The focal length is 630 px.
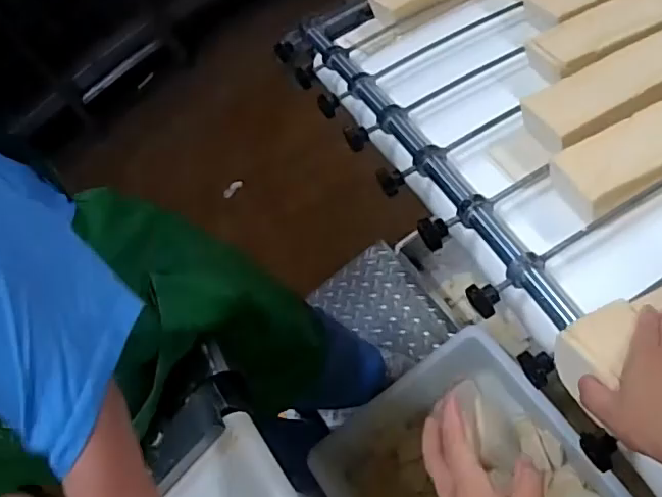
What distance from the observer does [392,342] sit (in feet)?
5.575

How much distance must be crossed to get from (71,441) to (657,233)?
1.900 feet

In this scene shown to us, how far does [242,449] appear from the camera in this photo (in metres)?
0.689

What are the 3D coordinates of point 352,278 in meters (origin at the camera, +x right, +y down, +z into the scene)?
(0.063, 0.088, 1.813)

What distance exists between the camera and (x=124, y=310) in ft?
1.721

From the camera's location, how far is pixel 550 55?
722mm

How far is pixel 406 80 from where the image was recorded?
2.868ft

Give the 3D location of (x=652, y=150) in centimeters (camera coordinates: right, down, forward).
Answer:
(32.4, -11.6, 59.0)

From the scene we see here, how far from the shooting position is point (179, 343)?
0.706 metres

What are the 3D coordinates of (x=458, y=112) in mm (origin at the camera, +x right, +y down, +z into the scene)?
(154, -176, 780)

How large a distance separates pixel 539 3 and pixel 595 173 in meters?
0.332

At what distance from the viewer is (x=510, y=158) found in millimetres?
707

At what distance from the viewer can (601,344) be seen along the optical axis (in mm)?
449

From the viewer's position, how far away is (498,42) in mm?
859

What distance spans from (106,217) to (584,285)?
539 mm
